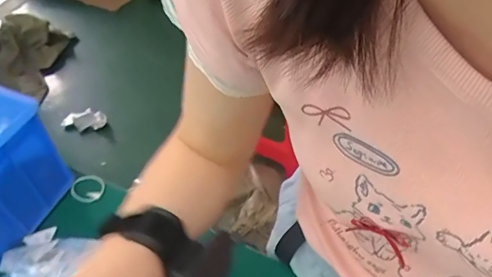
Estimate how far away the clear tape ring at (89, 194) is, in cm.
64.2
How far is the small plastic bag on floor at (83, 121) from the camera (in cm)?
174.5
